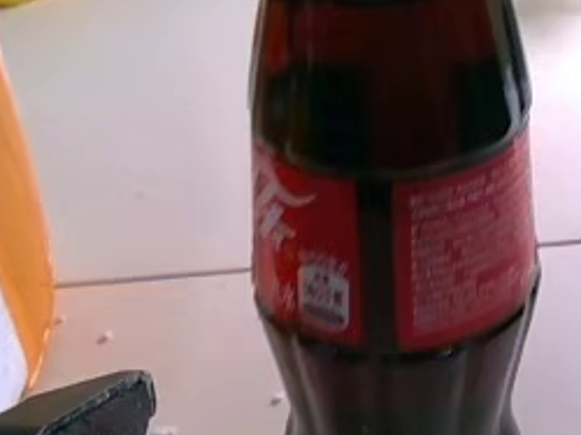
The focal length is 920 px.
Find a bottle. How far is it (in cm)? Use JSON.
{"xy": [396, 247], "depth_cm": 15.7}
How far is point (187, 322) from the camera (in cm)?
27.7
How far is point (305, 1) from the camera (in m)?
0.14
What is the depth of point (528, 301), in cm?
18.3
